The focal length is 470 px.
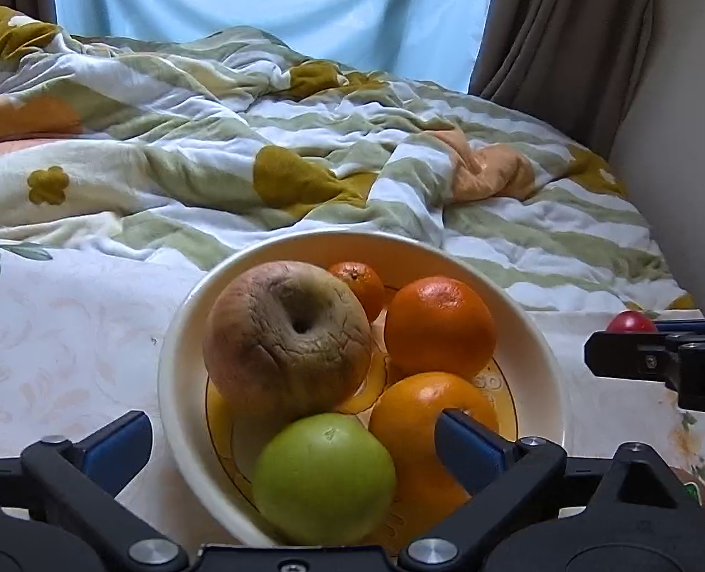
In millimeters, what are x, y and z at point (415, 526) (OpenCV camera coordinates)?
(28, 98, 175)

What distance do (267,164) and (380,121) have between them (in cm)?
32.8

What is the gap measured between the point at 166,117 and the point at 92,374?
62.4 cm

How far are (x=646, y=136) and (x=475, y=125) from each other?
19.50 inches

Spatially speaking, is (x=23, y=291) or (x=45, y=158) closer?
(x=23, y=291)

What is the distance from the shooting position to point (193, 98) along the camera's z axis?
73.9cm

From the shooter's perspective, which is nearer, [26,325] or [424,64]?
[26,325]

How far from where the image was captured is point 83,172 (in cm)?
55.7

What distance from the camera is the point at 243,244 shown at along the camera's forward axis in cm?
56.7

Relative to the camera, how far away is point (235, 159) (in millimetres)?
617

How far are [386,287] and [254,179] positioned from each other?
1.314 feet

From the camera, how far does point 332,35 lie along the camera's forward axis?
4.065 ft

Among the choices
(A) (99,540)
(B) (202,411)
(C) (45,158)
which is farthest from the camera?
(C) (45,158)

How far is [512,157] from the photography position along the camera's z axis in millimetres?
812

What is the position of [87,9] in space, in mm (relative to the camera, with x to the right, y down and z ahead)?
(-783, -880, 1108)

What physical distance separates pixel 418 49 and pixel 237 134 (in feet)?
2.89

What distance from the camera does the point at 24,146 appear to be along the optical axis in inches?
22.61

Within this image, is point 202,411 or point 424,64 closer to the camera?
point 202,411

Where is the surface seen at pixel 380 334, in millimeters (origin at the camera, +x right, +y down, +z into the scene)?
(15, 26, 255)

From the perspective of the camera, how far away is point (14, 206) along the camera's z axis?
1.666 ft

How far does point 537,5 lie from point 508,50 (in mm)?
170

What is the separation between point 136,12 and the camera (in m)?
1.14

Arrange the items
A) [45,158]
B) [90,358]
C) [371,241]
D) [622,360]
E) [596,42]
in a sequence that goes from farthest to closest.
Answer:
[596,42] > [45,158] > [371,241] > [90,358] > [622,360]
